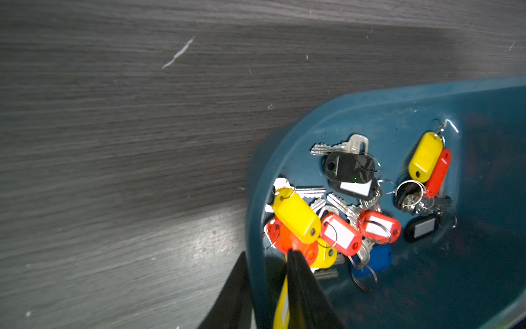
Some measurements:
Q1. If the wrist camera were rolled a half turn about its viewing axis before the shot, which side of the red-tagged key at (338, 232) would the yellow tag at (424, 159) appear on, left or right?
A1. left

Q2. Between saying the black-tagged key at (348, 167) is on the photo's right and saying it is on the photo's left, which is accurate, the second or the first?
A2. the first

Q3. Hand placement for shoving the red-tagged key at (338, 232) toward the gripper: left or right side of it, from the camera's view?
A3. right

